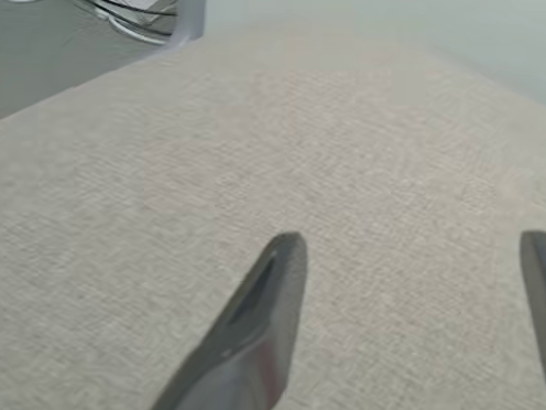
**How far away does point <55, 305> sit from the point where this was shot in millimeters? Answer in a sentence.**
Point <55, 305> appears at a camera distance of 218 millimeters.

**Need to know how much deeper point <93, 184> is than point <214, 274>. In millimeters, please. Answer in a sentence.**
The distance from the camera to point <93, 184> exceeds that to point <214, 274> by 35 millimeters.

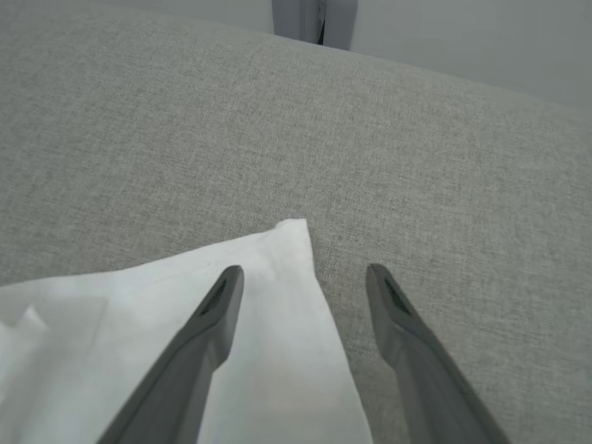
**How far away does point <523, 264> sit from the point where this was shot in millimeters? Answer in a sentence.**
Point <523, 264> appears at a camera distance of 142 millimeters.

**Need to know how much deeper point <177, 106> is than point <452, 348>. In millimeters, please. Answer in a sentence.**
The distance from the camera to point <177, 106> exceeds that to point <452, 348> by 37 millimeters.

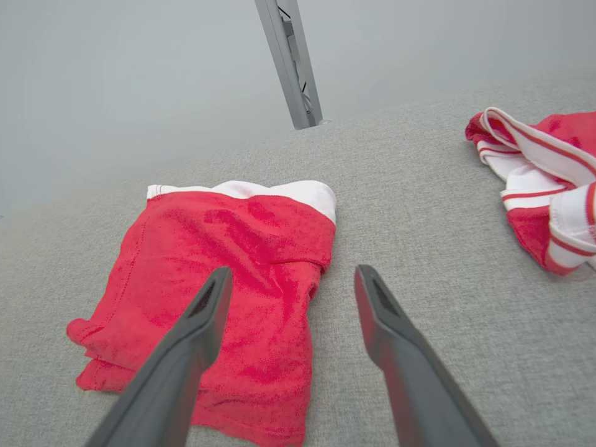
**How far away does point <486, 307> sit from the point where this was shot in millimeters? Answer in a sentence.**
Point <486, 307> appears at a camera distance of 166 millimeters.

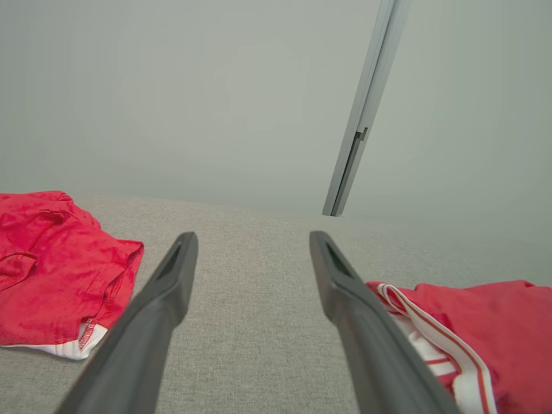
**How far away does point <430, 338> sit from the point where this was shot in millimeters? Answer in a sentence.**
Point <430, 338> appears at a camera distance of 258 millimeters.

